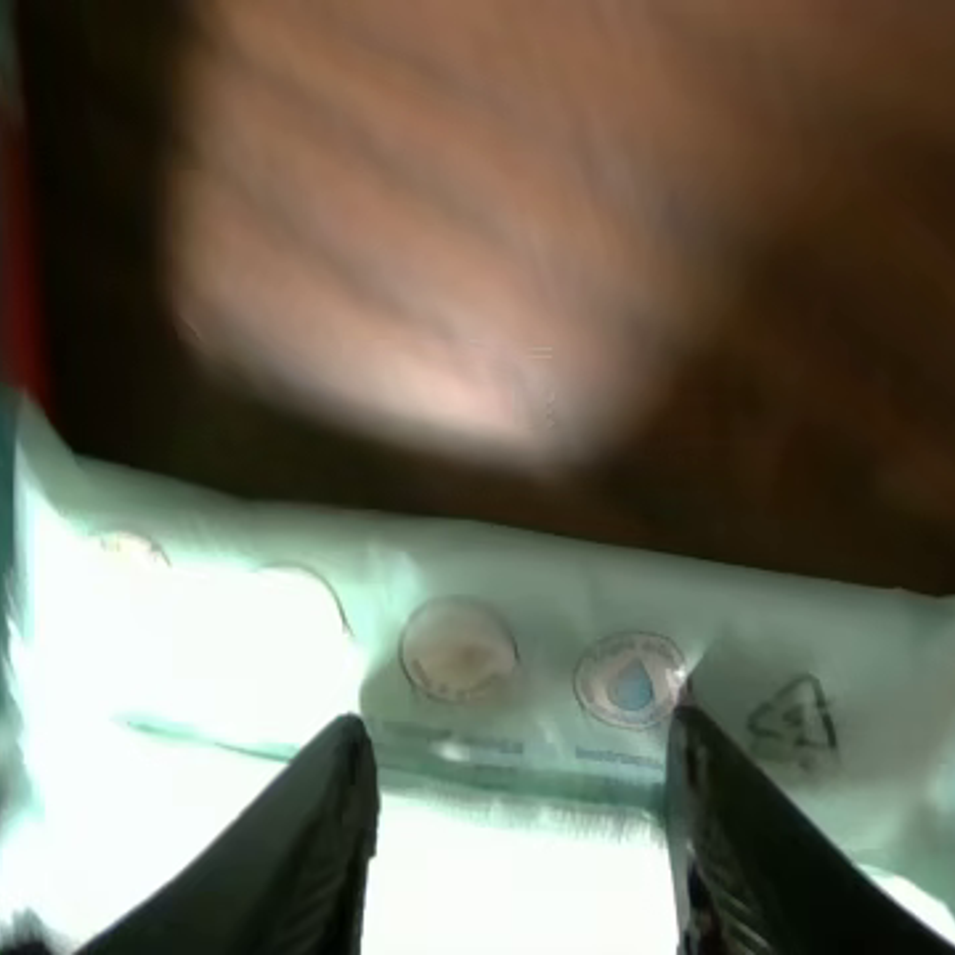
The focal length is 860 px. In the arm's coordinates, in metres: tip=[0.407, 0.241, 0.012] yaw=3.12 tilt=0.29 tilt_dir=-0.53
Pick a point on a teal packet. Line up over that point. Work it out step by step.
Teal packet: pixel (226, 622)
Where the gripper would land: (517, 753)
Error right in the image ≈ -0.035 m
Error up in the image ≈ 0.014 m
Image right, in the arm's axes = (cos(yaw), sin(yaw)) = (cos(3.12), sin(3.12)) = (-1.000, 0.022)
Image up, in the arm's axes = (-sin(yaw), cos(yaw)) = (-0.022, -1.000)
Move = error right * image right + error up * image up = -0.035 * (-1.000, 0.022) + 0.014 * (-0.022, -1.000) = (0.035, -0.015) m
Target = tip + move = (0.407, 0.241) + (0.035, -0.015) = (0.442, 0.226) m
Distance to move = sqrt(0.035^2 + (-0.015)^2) = 0.038 m
Lined up to begin with (within 0.02 m)? 0.038 >= 0.02, so no
